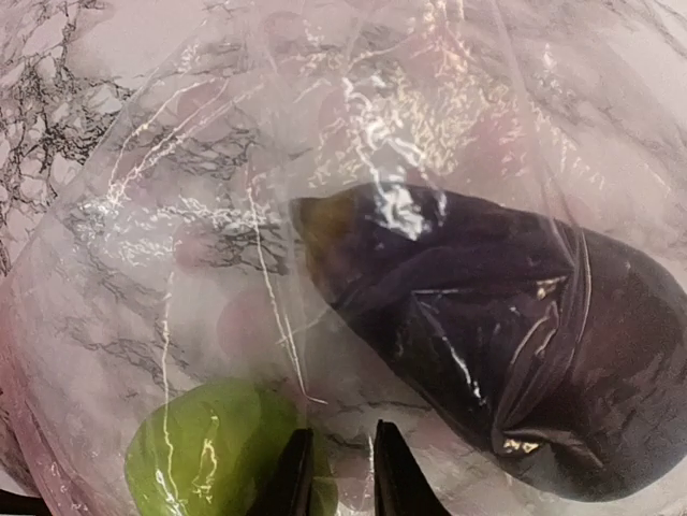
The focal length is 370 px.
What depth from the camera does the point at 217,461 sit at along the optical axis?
0.088 meters

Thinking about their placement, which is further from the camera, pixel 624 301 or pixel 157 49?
pixel 157 49

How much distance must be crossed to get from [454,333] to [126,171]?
0.545 ft

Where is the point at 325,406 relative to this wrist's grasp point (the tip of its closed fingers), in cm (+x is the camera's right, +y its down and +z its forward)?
(-0.6, 0.8, 4.4)

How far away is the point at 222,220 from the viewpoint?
0.150 m

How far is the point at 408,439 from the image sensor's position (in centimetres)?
13.2

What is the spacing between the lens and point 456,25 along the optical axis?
145 millimetres

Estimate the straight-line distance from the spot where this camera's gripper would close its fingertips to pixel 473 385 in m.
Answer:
0.059

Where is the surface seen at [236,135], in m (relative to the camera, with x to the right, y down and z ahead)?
(-0.043, -0.052, 0.153)

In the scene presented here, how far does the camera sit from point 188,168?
15.5 cm

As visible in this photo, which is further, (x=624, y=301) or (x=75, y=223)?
(x=75, y=223)

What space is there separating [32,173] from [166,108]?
0.107 meters

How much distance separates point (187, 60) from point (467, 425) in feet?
0.692

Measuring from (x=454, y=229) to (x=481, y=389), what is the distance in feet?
0.202

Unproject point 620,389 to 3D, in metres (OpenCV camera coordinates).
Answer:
(0.117, 0.055, 0.113)

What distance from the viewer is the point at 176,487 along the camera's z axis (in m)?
0.083

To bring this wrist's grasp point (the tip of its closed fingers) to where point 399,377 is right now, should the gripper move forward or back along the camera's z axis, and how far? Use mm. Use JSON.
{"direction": "forward", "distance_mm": 41}

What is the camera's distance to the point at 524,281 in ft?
0.419

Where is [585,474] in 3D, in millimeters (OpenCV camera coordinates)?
(105, 92, 112)

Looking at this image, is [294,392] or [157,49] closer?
[294,392]

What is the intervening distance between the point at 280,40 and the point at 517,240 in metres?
0.139

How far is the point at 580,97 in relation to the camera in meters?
0.135

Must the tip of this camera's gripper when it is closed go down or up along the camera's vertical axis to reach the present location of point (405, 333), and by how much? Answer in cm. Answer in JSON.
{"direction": "up", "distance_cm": 2.2}

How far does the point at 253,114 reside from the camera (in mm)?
153

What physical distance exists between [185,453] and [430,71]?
6.68 inches
